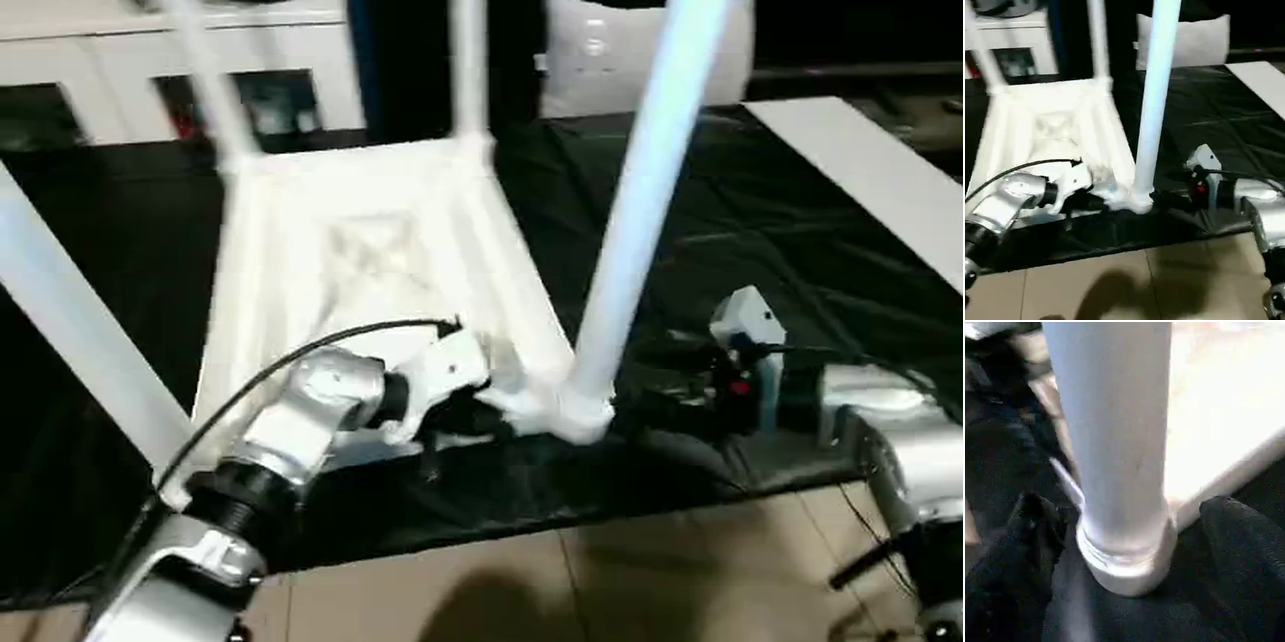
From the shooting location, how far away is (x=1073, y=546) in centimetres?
19.5

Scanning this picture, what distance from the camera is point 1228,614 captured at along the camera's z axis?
162mm

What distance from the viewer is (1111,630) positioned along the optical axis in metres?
0.160

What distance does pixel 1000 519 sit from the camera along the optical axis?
0.701 feet

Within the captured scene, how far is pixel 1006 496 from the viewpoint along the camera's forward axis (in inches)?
9.00
